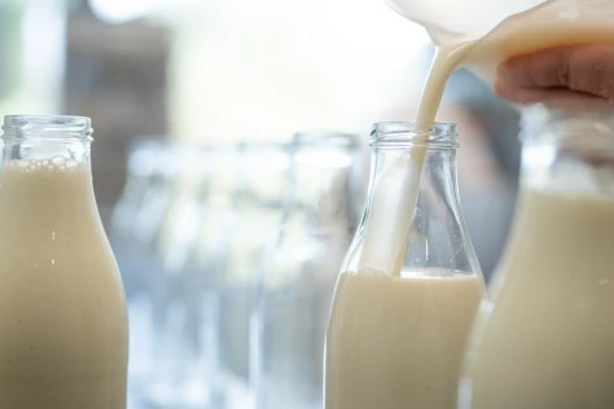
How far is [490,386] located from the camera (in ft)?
1.41

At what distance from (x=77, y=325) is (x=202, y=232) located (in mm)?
586

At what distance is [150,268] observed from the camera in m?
1.35

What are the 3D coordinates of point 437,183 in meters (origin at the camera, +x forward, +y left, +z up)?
(0.61, -0.09, 0.01)

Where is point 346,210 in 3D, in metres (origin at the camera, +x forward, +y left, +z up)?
(0.80, -0.03, -0.01)

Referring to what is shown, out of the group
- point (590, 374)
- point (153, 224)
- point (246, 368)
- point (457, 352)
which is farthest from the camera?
point (153, 224)

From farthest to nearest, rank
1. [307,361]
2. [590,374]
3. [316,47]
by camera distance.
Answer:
[316,47], [307,361], [590,374]

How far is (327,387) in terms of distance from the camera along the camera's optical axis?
60 cm

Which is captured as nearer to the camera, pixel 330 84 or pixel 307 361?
pixel 307 361

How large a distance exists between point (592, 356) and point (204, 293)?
779mm

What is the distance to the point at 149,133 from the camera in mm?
1711

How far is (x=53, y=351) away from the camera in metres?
0.59

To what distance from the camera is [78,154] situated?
0.64 meters

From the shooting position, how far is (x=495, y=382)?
1.40ft

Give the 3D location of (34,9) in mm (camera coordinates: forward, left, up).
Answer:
(1643, 479, 342)

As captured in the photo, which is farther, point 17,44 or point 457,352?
point 17,44

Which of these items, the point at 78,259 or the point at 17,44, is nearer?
the point at 78,259

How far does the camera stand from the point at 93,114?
166 cm

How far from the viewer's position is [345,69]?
1615 millimetres

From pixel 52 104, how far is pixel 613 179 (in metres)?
1.38

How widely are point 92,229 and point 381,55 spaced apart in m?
1.01

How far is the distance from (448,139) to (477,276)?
93 millimetres

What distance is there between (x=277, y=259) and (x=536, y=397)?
0.47 m
